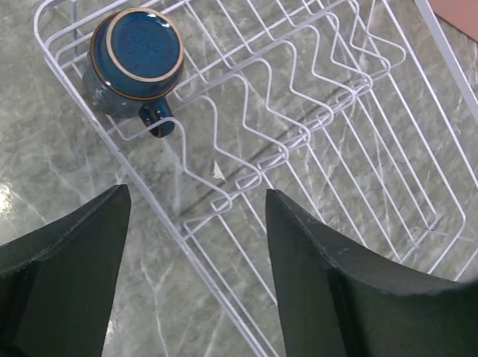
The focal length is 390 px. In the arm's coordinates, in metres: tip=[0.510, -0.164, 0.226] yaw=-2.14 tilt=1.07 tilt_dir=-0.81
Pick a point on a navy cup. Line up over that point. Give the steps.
Navy cup: at (134, 64)
Spot straight below the gripper: (111, 202)
Offset right in the image ≈ -0.007 m (measured parallel to the ground, though from here the point appears right of the landing spot)
Offset up in the image ≈ 0.085 m
Image right, in the arm's axes = (cos(yaw), sin(yaw)) = (cos(-2.14), sin(-2.14)) = (-0.539, -0.842)
Image up, in the arm's axes = (-sin(yaw), cos(yaw)) = (0.842, -0.539)
Move = offset right × image right + offset up × image up = -0.007 × (-0.539, -0.842) + 0.085 × (0.842, -0.539) = (0.075, -0.040) m
Goal = tip + move = (0.510, -0.164) + (0.075, -0.040) = (0.585, -0.204) m
Length of the move = √(0.075² + (-0.040)²) = 0.085 m
Lined up already (within 0.02 m)? 0.085 ≥ 0.02, so no
